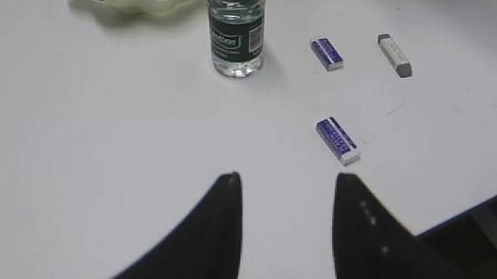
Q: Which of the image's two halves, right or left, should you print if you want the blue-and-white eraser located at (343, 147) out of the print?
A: left
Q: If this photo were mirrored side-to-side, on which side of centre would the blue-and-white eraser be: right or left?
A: left
